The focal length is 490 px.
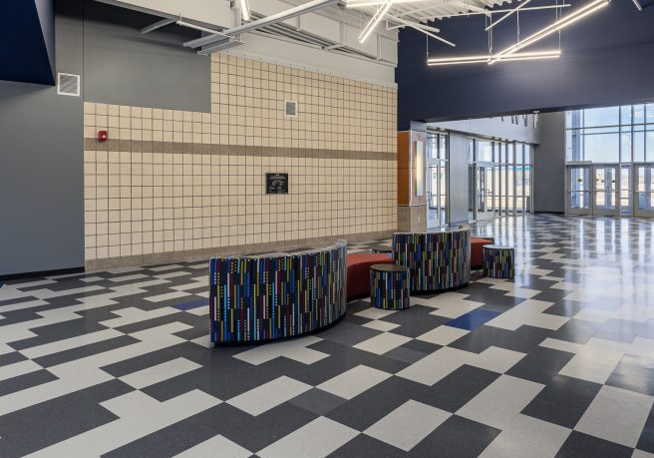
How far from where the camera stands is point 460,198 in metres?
16.5

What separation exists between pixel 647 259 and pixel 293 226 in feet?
21.6

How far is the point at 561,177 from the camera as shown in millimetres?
22177

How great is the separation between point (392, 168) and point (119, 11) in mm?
7814

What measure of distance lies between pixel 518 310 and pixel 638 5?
7.23 metres

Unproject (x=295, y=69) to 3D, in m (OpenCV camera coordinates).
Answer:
(-0.70, -3.50, 10.37)

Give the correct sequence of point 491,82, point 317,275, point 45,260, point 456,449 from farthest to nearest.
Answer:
point 491,82 → point 45,260 → point 317,275 → point 456,449

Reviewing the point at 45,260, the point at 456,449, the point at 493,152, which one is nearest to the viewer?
the point at 456,449

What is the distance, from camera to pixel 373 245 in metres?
11.0

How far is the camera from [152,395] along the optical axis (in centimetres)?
322

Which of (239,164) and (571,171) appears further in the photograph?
(571,171)

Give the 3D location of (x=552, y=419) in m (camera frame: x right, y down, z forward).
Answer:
(1.32, 1.11, 3.17)

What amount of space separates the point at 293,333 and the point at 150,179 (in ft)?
15.9

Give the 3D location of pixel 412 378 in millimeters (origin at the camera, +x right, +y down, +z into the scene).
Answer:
(591, 1062, 3693)

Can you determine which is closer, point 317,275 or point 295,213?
point 317,275

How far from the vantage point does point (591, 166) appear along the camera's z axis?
847 inches

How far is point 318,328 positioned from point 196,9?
18.1 ft

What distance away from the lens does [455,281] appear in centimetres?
667

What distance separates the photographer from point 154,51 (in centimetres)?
792

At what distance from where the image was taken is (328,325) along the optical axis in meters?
4.89

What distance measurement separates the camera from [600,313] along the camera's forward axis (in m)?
5.66

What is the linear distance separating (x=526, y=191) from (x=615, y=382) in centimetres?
2033
